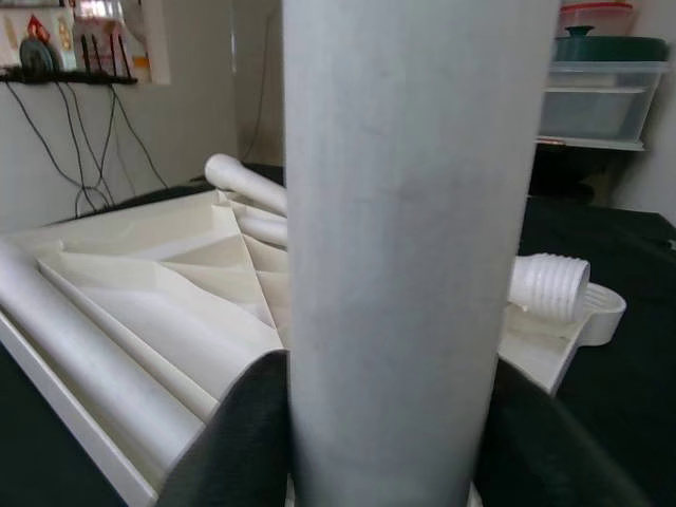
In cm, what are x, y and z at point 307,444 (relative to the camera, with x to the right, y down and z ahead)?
(-0.5, 3.1, 6.9)

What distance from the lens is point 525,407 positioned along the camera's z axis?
0.07 m

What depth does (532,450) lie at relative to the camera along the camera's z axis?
63 millimetres

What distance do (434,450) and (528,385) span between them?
0.02 m

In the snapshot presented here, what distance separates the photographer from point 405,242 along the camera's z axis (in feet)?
0.18

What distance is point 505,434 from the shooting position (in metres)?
0.07

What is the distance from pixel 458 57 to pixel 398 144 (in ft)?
0.04

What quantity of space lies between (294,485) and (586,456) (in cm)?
4.7

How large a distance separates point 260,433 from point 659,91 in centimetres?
104.4

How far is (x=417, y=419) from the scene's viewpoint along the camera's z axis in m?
0.06

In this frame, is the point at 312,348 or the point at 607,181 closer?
the point at 312,348

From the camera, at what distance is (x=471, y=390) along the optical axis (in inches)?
2.47

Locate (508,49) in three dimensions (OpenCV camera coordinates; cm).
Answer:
(2.0, -2.4, 5.0)

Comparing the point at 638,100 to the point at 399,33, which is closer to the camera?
the point at 399,33

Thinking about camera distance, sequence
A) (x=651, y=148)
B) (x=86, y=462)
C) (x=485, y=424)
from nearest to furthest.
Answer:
(x=485, y=424), (x=86, y=462), (x=651, y=148)

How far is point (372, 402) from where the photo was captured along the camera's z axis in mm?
61

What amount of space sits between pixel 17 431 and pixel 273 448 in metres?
0.19

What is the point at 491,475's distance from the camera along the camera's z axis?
2.73 inches

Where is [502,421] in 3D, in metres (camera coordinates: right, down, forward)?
(0.026, 0.028, 0.069)

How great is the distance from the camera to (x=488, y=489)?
0.07m

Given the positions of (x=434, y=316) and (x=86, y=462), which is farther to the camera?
(x=86, y=462)

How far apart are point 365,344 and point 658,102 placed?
1024 mm

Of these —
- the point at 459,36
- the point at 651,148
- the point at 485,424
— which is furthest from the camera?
the point at 651,148
